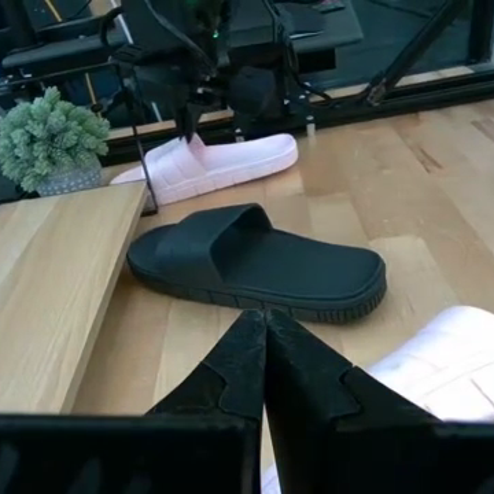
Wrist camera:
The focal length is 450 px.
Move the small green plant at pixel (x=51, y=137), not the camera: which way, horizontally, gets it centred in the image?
right
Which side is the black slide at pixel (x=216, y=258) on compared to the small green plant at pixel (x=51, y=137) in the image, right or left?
right
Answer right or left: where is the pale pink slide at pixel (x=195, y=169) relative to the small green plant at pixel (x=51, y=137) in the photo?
right
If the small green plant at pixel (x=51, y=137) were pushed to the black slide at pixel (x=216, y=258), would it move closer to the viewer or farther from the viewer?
closer
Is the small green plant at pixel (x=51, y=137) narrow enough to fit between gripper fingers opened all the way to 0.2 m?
yes
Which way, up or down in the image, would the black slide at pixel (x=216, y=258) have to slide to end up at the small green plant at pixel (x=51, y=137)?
up
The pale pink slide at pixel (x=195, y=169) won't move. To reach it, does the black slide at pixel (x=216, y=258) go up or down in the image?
up
